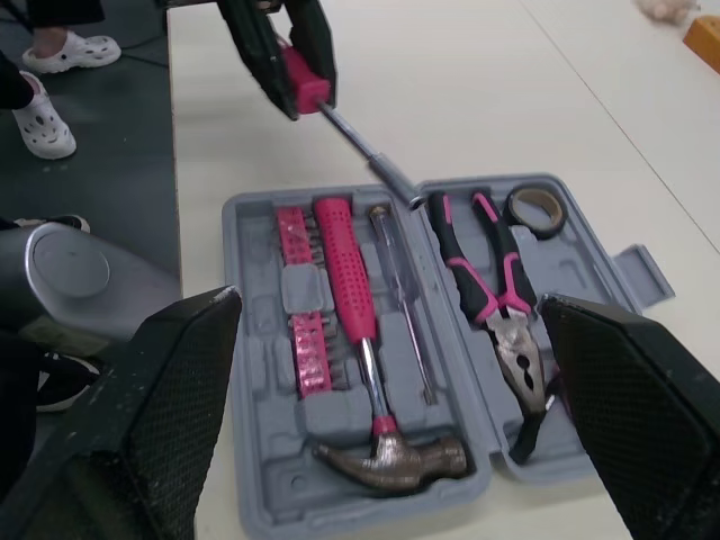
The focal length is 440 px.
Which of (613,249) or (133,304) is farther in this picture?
(133,304)

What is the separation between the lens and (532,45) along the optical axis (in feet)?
1.532

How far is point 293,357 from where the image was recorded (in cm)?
23.7

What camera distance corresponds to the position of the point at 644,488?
67mm

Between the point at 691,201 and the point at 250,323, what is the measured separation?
0.369 m

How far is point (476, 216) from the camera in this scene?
0.315 m

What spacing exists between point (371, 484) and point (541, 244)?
19.7cm

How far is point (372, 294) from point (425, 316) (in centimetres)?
3.7

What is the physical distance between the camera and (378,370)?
0.239 metres

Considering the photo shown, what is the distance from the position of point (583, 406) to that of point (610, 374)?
0.012 metres

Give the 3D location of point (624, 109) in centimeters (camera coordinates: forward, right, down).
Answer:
(42.5, 25.9, -16.0)

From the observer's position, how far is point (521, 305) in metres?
0.263

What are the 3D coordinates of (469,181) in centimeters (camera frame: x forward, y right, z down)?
(31.4, 7.8, -6.5)

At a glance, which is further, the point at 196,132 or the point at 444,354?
the point at 196,132

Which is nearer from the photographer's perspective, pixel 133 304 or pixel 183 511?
pixel 183 511

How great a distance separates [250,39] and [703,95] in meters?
0.483

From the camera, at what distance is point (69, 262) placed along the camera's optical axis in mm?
323

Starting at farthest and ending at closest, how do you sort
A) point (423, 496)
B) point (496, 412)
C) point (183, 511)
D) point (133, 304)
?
point (133, 304) → point (496, 412) → point (423, 496) → point (183, 511)

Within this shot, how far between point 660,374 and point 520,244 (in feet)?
0.785

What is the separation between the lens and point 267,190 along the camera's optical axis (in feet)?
1.041

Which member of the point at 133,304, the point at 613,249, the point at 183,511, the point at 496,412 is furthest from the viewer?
the point at 133,304

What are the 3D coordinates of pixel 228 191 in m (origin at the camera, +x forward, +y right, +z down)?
(0.312, -0.094, -0.058)

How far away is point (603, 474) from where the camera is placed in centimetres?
7.7
